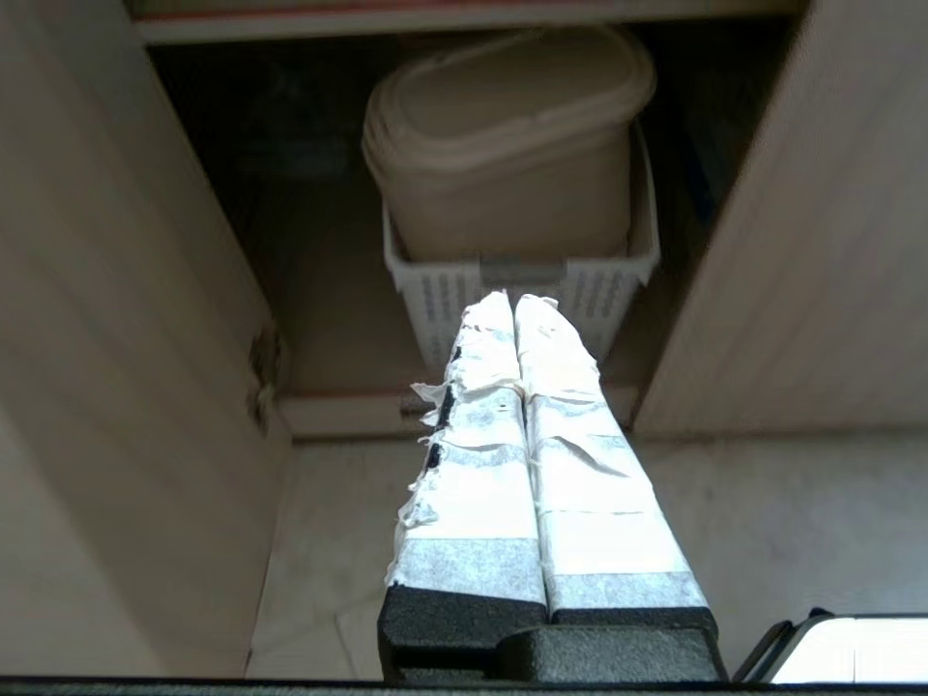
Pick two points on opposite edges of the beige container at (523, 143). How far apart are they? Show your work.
Physical size ≈ 22.8 cm
Edge pixels: (363, 145), (628, 143)
Apparent size = √((628 - 363)² + (145 - 143)²) = 265 px
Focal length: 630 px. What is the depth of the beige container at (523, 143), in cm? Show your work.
Distance from the camera = focal length · physical size / apparent size = 630 · 22.8 / 265 = 54.2 cm
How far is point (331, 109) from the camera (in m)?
0.944
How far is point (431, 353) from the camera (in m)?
0.724
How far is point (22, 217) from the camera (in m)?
0.318
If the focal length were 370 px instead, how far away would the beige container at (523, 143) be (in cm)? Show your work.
Distance from the camera = focal length · physical size / apparent size = 370 · 22.8 / 265 = 31.8 cm
